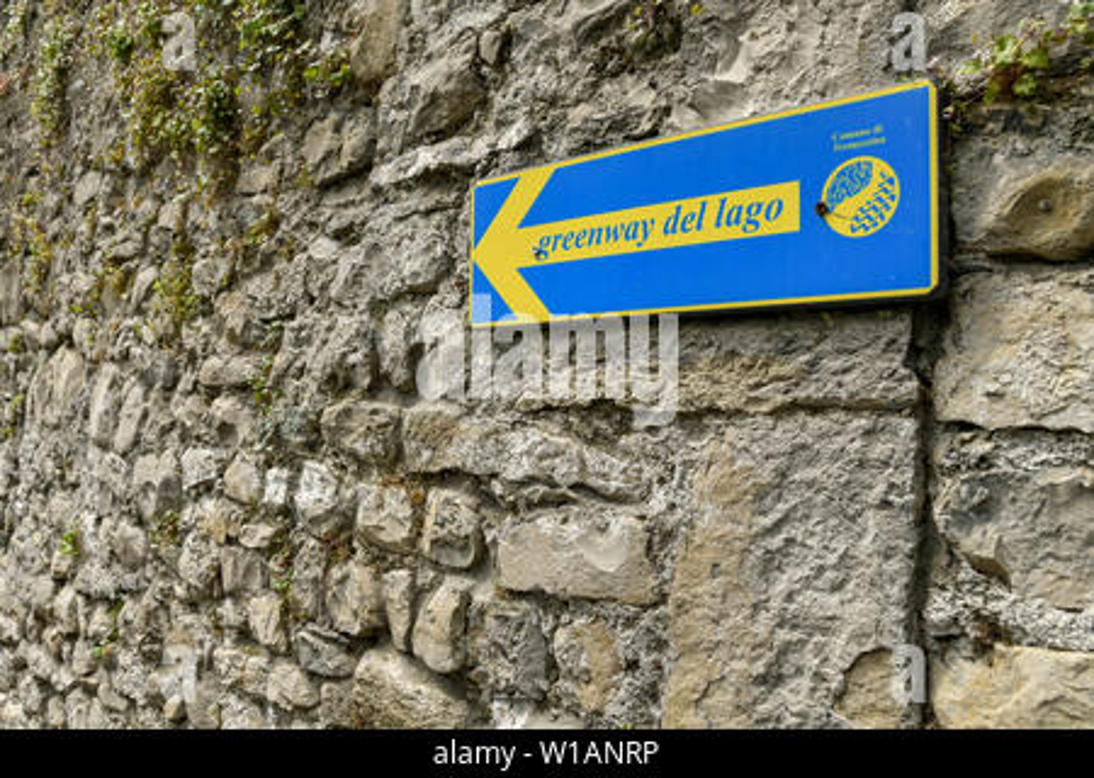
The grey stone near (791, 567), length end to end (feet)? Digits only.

1.6

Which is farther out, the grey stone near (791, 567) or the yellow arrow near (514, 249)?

yellow arrow

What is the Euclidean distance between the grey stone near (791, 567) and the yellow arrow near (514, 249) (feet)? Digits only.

2.4

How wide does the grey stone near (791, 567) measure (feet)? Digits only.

1.1

